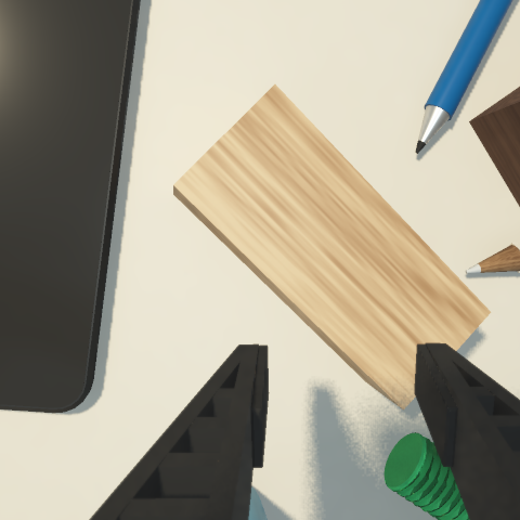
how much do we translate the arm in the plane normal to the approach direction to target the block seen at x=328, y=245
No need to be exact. 1 mm to the left, 17 mm up
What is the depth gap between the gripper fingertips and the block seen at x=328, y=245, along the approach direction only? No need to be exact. About 40 mm
